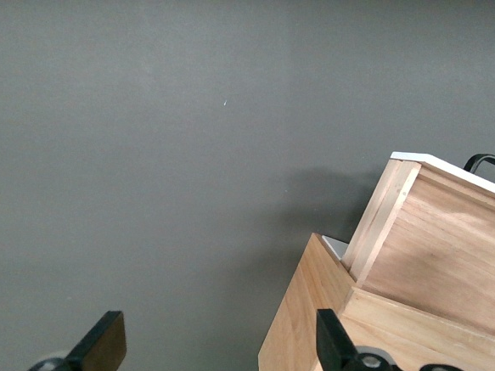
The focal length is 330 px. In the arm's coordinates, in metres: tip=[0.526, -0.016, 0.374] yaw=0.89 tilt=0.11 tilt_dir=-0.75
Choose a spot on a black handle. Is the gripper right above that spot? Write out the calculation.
Black handle: at (476, 159)
Spot straight below the gripper: (238, 197)
Error right in the image ≈ 0.284 m
Error up in the image ≈ 0.067 m
Image right, in the arm's axes = (cos(yaw), sin(yaw)) = (cos(0.89), sin(0.89)) = (0.629, 0.777)
Image up, in the arm's axes = (-sin(yaw), cos(yaw)) = (-0.777, 0.629)
Move = error right × image right + error up × image up = 0.284 × (0.629, 0.777) + 0.067 × (-0.777, 0.629) = (0.127, 0.263) m
Goal = tip + move = (0.526, -0.016) + (0.127, 0.263) = (0.653, 0.247) m
Length of the move = √(0.127² + 0.263²) = 0.292 m
Lined up (within 0.02 m)? 0.292 ≥ 0.02, so no
